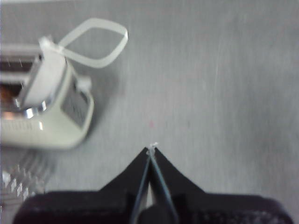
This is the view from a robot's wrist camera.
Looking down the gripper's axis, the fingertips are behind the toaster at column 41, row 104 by 20.5 cm.
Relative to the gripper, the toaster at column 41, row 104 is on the left.
